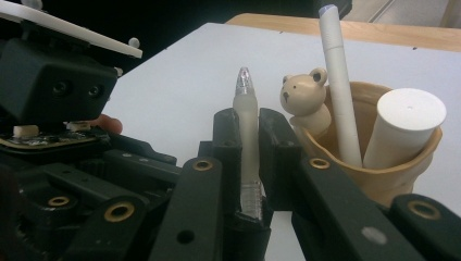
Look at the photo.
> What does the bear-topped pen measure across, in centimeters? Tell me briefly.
The breadth of the bear-topped pen is about 2.5 centimetres.
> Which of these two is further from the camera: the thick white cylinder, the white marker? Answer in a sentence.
As for the thick white cylinder and the white marker, the farther away is the white marker.
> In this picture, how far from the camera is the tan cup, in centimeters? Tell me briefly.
The scene depth at the tan cup is 11.5 centimetres.
